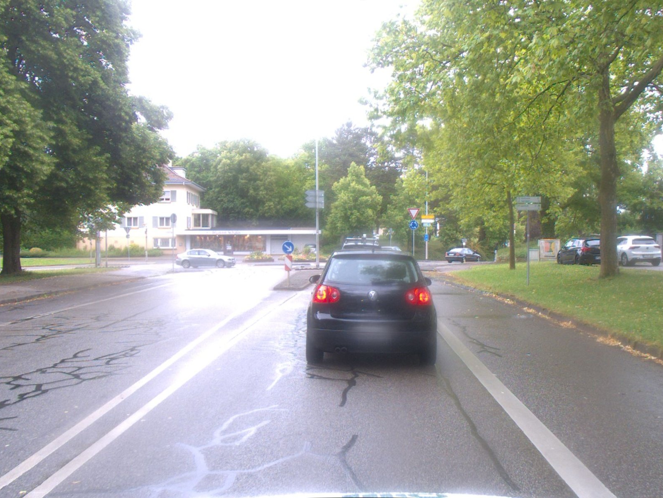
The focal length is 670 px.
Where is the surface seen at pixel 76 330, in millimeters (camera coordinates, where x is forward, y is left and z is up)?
(12996, 4860, -1478)

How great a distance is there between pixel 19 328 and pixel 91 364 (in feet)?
19.7

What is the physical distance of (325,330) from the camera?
8.22 m

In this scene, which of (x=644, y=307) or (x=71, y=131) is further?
(x=71, y=131)

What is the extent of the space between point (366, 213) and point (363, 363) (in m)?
70.2

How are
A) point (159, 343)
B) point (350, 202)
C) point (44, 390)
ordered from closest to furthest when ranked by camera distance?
point (44, 390)
point (159, 343)
point (350, 202)

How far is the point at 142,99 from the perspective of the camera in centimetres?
3083

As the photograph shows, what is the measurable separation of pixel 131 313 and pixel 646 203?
127ft

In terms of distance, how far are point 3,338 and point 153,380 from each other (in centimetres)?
593

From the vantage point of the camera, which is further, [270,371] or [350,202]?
[350,202]

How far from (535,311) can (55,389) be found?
12.6 m

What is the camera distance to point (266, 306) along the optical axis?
16.9 m

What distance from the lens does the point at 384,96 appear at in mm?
18817

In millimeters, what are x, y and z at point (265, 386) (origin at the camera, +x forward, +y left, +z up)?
(7440, 728, -1447)

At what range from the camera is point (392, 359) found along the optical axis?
339 inches

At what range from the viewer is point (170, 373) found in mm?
8212

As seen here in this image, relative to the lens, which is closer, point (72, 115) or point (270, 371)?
point (270, 371)

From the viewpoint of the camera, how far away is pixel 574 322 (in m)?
14.1

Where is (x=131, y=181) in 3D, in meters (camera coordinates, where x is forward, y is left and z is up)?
(33.47, 9.88, 3.19)

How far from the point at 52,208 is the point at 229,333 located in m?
20.0

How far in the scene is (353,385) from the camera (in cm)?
789

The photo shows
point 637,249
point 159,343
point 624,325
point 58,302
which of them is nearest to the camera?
point 159,343

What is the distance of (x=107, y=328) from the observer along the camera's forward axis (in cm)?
1312
